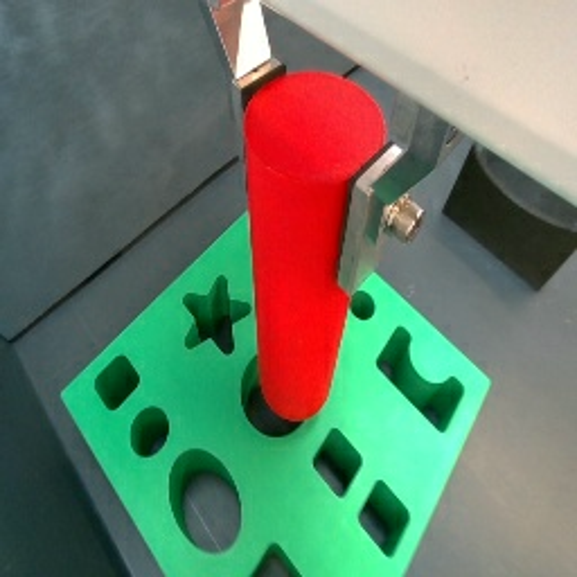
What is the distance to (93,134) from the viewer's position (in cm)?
33.9

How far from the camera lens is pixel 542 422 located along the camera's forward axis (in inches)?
12.29

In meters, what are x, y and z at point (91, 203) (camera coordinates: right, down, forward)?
(-0.187, -0.064, 0.344)

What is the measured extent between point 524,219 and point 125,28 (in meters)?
0.42

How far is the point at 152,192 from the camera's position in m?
0.38

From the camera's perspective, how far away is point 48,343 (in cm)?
32.1

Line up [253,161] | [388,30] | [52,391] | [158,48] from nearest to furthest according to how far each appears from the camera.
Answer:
[388,30] → [253,161] → [52,391] → [158,48]

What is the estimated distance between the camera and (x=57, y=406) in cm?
29.8

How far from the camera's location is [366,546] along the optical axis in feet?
0.72

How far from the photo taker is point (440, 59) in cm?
7.0

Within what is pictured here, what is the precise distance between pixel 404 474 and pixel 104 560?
0.695 feet

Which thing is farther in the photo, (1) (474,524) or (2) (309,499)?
(1) (474,524)

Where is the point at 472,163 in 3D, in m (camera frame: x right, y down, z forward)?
(0.198, -0.099, 0.363)

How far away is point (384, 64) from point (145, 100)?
0.35 meters

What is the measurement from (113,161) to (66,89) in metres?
0.06

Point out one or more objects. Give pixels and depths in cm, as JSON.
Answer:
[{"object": "board", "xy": [167, 361], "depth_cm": 26.6}]

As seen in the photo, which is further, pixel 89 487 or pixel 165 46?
pixel 165 46

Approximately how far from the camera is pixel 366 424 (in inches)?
9.96
